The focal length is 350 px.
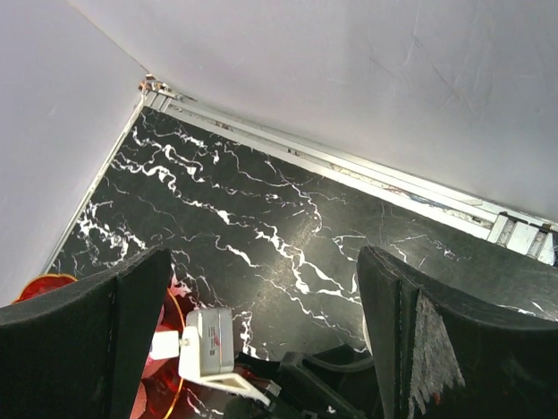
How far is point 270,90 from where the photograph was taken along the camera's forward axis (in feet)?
1.376

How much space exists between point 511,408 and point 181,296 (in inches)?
19.37

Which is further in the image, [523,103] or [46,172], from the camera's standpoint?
[46,172]

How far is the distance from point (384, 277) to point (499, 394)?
0.054m

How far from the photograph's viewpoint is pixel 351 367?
0.239 meters

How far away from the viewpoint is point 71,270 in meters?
0.626

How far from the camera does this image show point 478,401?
65 mm

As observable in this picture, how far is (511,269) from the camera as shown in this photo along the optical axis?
35.0cm

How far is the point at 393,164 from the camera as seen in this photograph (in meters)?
0.447

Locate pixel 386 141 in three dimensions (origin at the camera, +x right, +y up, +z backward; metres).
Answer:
(0.118, 0.075, -0.385)

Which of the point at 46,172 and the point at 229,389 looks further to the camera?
the point at 46,172

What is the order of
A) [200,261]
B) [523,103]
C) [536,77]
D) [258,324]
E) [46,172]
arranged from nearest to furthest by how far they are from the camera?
[536,77]
[523,103]
[258,324]
[200,261]
[46,172]

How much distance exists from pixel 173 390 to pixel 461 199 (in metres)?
0.443

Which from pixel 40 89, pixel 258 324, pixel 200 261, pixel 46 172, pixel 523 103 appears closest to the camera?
pixel 523 103

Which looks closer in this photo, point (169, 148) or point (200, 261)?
point (200, 261)

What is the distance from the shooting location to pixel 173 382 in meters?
0.469

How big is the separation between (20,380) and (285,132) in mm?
506

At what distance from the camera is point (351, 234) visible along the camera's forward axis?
43.1 centimetres

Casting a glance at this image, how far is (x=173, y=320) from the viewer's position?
495mm

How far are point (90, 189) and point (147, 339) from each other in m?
0.638

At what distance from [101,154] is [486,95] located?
65.7 cm

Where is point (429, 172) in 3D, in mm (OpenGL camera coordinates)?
(178, 44, -412)

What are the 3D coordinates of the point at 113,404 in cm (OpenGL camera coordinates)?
(-4.6, -5.4, -9.6)
